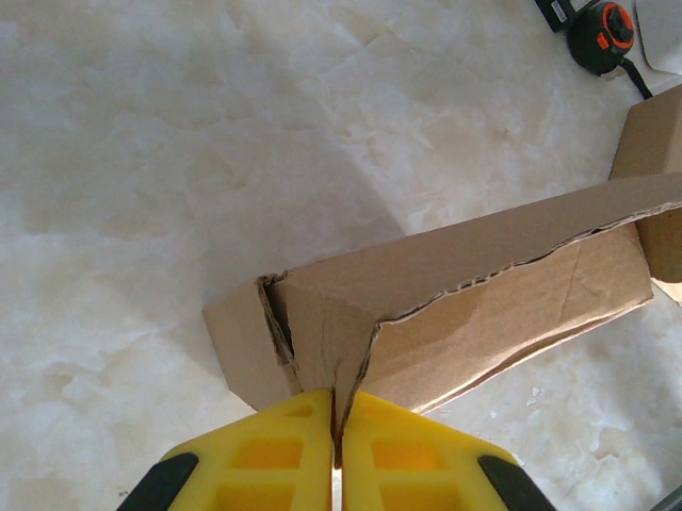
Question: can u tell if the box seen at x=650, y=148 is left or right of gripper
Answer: Hmm, right.

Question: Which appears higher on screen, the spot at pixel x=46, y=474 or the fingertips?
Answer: The fingertips are higher in the image.

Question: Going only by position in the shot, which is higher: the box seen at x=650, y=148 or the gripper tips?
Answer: The box seen at x=650, y=148 is higher in the shot.

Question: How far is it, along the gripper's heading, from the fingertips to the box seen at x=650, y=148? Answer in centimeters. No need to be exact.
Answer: I'd say 32cm.

